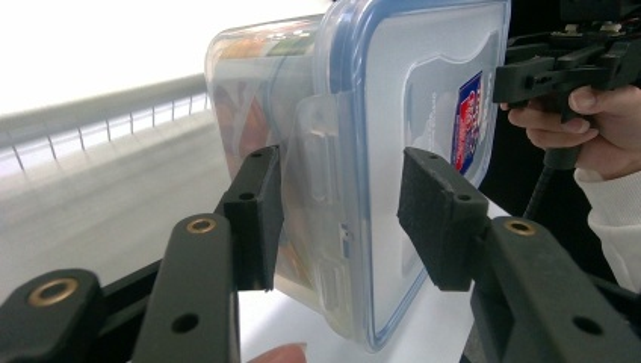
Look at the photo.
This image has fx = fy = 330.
Operator: Give a pixel on a side clip, and its distance along the optical axis in centimeters.
Robot: (321, 174), 12 centimeters
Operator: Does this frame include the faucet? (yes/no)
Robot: No
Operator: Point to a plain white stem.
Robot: Not visible
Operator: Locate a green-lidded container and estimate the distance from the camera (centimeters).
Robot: Not in view
